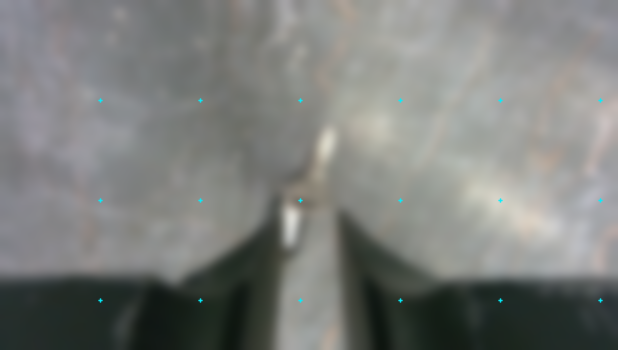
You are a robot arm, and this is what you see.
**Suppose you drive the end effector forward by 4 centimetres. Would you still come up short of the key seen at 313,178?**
no

